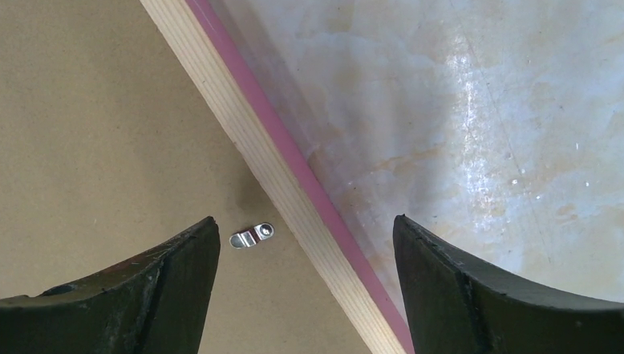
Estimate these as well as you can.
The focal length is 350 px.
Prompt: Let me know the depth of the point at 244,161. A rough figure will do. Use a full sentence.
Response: The range from the camera to the point at 244,161 is 0.16 m.

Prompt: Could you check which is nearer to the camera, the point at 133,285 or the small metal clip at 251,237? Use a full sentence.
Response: Checking the point at 133,285 against the small metal clip at 251,237, the one with less depth is the point at 133,285.

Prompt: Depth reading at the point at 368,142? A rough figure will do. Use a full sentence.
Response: The point at 368,142 is at a depth of 0.15 m.

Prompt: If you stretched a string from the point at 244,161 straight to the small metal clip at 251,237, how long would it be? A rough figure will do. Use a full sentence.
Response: The estimated distance from the small metal clip at 251,237 to the point at 244,161 is 0.04 m.

